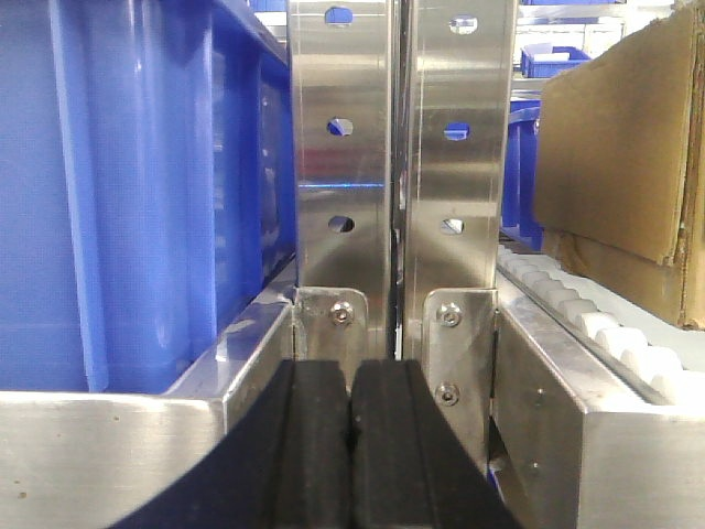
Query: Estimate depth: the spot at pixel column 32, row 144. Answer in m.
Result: About 0.199 m from the camera.
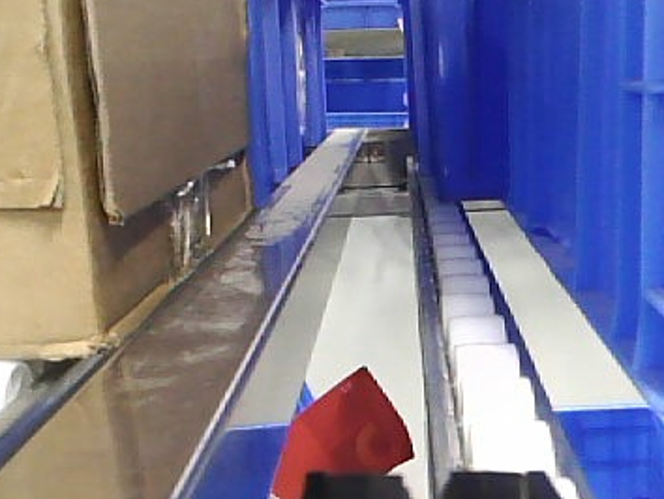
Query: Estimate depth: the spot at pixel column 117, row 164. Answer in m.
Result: About 0.339 m from the camera.
